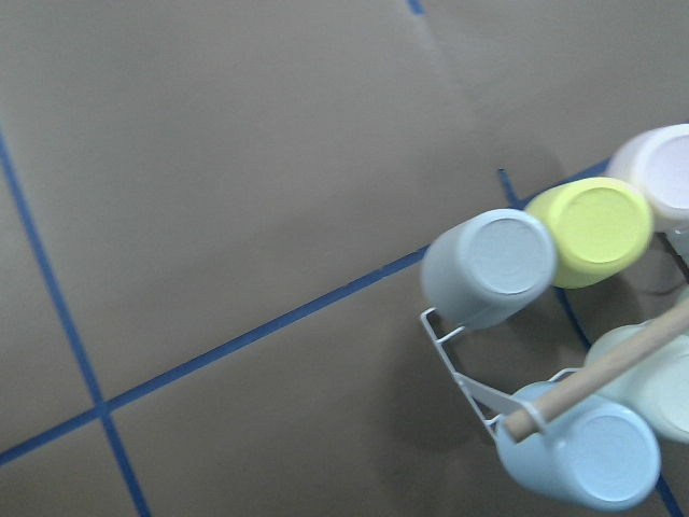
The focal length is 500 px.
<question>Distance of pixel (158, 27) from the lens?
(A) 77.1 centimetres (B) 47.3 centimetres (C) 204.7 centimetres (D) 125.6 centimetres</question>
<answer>(B) 47.3 centimetres</answer>
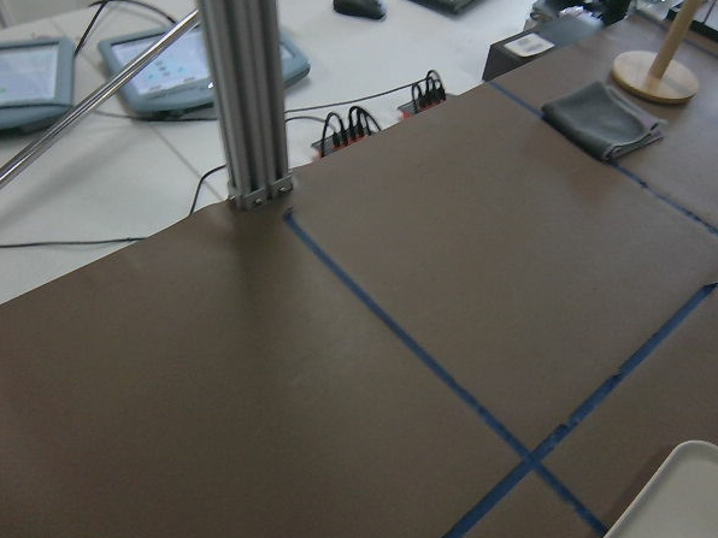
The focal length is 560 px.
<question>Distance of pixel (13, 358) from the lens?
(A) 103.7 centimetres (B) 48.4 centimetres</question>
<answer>(B) 48.4 centimetres</answer>
